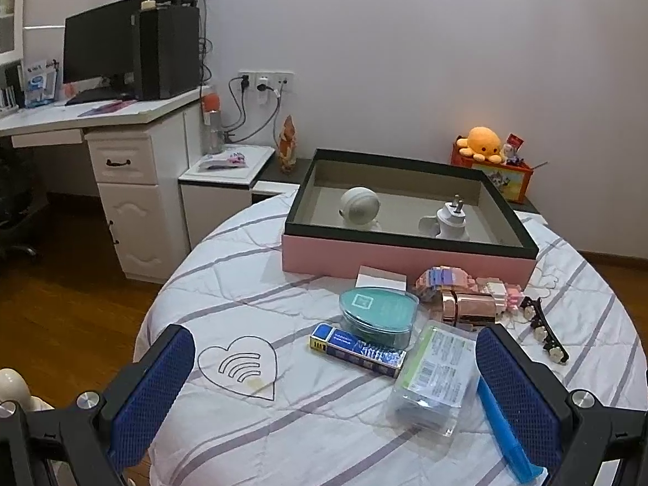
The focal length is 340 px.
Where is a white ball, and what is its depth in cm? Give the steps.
Location: (359, 206)
Endpoints: (339, 199), (377, 214)
Size in the image = sqrt((377 - 339)^2 + (214 - 199)^2) = 41 px
Actual size: about 4.6 cm
Distance = focal length * actual size / size in the image = 340 * 4.6 / 41 = 38.1 cm
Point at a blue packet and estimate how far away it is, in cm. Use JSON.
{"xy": [356, 353], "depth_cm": 26.0}
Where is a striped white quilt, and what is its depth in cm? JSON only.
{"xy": [284, 473], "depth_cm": 17.9}
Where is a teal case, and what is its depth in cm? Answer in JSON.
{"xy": [377, 314], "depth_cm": 27.9}
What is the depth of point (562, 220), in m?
1.565
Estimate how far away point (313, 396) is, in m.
0.234
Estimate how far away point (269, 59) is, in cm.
131.7
